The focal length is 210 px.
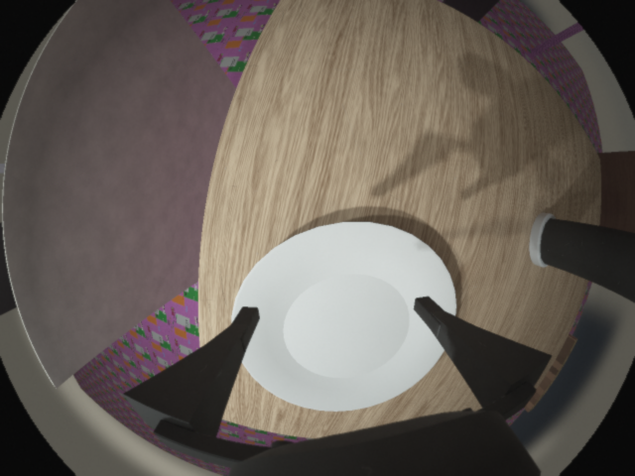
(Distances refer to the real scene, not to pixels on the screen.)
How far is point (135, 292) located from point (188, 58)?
667mm

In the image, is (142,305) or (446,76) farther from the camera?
(142,305)

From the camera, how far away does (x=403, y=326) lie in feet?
0.730

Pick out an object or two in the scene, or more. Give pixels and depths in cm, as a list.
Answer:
- plate [343, 315]: 21.9 cm

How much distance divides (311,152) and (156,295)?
65.4 centimetres

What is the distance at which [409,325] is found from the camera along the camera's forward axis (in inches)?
8.75

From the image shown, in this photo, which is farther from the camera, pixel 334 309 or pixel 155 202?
pixel 155 202

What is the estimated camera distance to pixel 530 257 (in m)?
0.216

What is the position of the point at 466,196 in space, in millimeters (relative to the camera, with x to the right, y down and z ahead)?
(177, -49, 203)

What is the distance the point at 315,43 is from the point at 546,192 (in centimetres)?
42.3

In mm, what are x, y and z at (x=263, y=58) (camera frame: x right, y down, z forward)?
(-63, -211, 177)

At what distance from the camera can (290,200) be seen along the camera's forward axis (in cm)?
20.4

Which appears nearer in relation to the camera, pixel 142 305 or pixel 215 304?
pixel 215 304

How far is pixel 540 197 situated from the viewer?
201 mm

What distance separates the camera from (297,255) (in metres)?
0.195

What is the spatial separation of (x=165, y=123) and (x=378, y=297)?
24.53 inches

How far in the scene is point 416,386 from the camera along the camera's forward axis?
0.807 ft

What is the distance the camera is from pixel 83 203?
218 millimetres
